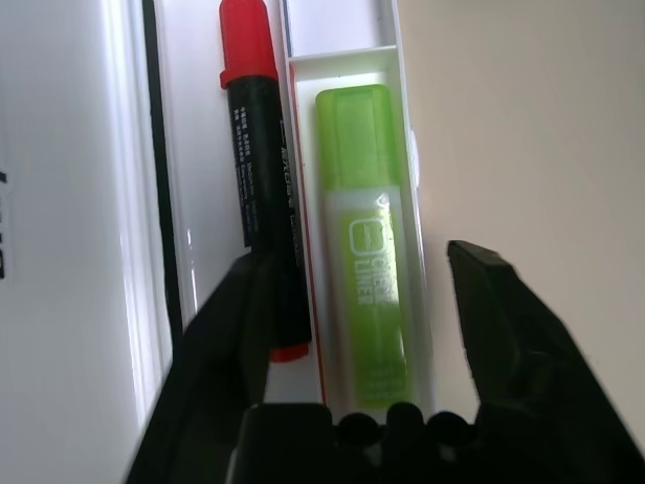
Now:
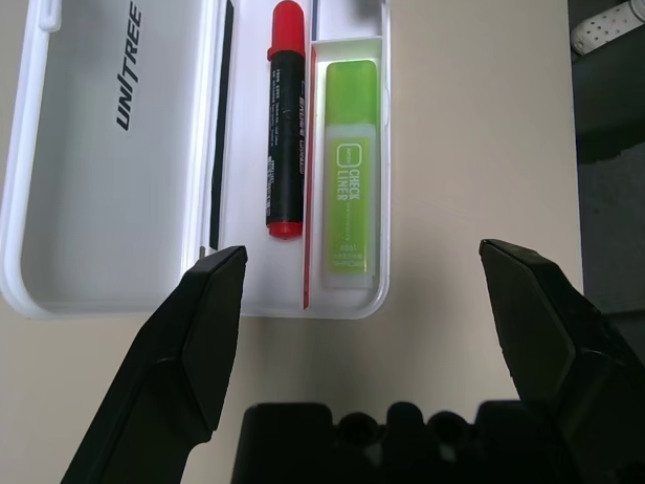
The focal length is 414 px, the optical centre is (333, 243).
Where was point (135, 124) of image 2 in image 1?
[19, 261]
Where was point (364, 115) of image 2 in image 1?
[383, 173]
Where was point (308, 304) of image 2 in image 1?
hidden
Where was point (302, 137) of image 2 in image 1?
[292, 210]
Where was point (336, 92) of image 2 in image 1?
[335, 137]
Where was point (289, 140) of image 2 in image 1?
[275, 219]
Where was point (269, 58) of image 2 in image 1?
[224, 85]
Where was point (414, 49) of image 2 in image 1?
[434, 56]
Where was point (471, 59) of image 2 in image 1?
[516, 68]
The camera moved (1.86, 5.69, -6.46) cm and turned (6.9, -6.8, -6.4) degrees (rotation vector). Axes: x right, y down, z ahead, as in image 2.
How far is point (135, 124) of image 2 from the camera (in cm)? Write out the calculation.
Same point in image 1: (19, 261)
Lens distortion: small
Corrected for the turn = (19, 261) rotated by (-6.9, 6.8, 6.4) degrees = (86, 278)
Disparity in y = 278 - 124 = 154 px
Pixels from centre = 278 - 243 = 35 px
Depth = (focal length × move down - pixels from centre × move ahead) / disparity = (414 × 5.69 - 35 × (-6.46)) / 154 = (2355.66 - (-226.1)) / 154 = 2581.76 / 154 = 16.8 cm
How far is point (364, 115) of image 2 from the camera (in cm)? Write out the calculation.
Same point in image 1: (383, 173)
Lens distortion: small
Corrected for the turn = (383, 173) rotated by (-6.9, 6.8, 6.4) degrees = (438, 231)
Disparity in y = 231 - 115 = 116 px
Pixels from centre = 231 - 243 = -12 px
Depth = (focal length × move down - pixels from centre × move ahead) / disparity = (414 × 5.69 - (-12) × (-6.46)) / 116 = (2355.66 - 77.52) / 116 = 2278.14 / 116 = 19.6 cm
